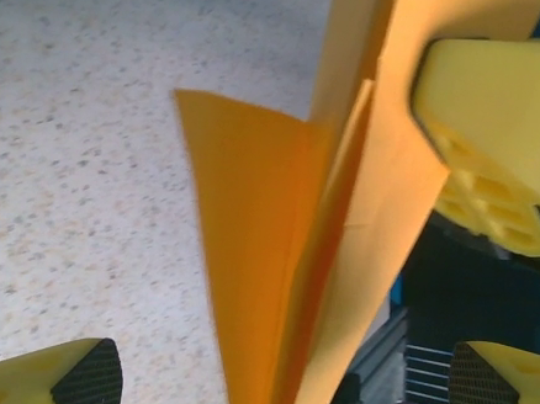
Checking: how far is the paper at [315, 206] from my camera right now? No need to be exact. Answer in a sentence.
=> The paper at [315, 206] is at a depth of 9 cm.
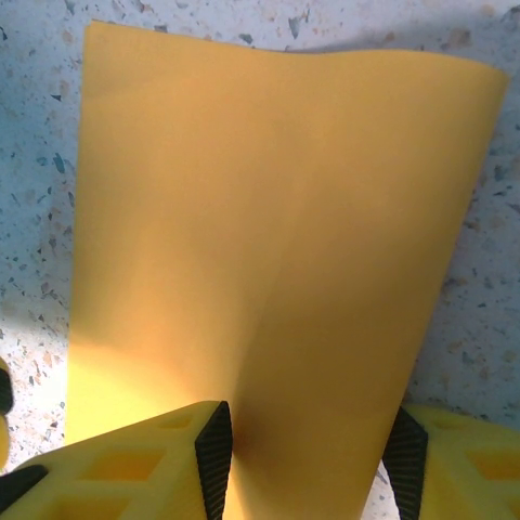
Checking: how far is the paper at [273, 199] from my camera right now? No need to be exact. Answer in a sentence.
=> The paper is at a depth of 9 cm.
